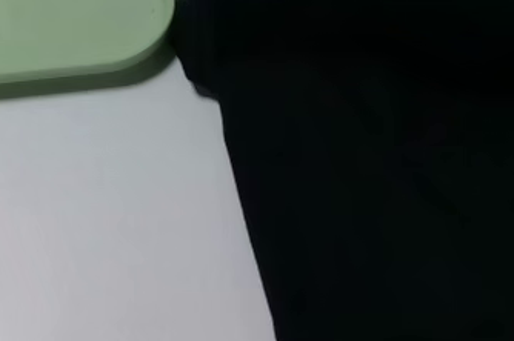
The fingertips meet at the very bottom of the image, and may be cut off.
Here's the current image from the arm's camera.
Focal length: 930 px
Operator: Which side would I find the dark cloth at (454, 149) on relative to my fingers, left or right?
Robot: right
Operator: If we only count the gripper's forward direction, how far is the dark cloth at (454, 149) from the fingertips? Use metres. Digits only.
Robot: 0.257
